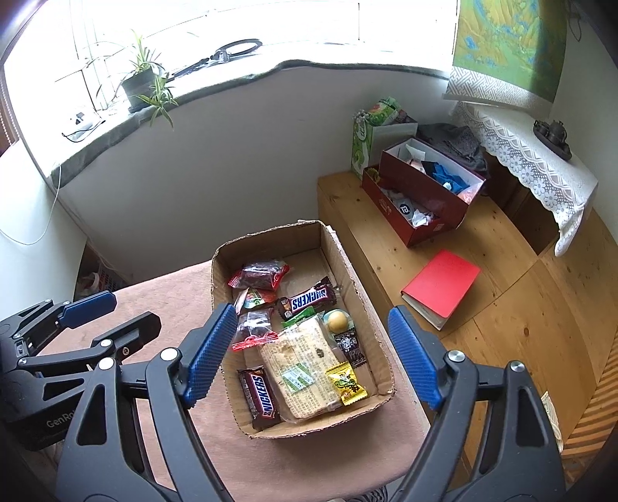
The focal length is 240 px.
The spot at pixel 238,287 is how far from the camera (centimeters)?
32.5
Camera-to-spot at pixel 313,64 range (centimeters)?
54.3
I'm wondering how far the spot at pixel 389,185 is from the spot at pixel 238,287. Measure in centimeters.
59.9
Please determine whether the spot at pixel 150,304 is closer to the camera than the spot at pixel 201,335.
no
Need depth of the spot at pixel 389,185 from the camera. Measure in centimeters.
73.2
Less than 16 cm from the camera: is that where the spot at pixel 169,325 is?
no
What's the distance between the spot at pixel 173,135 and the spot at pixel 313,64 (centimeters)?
45.3
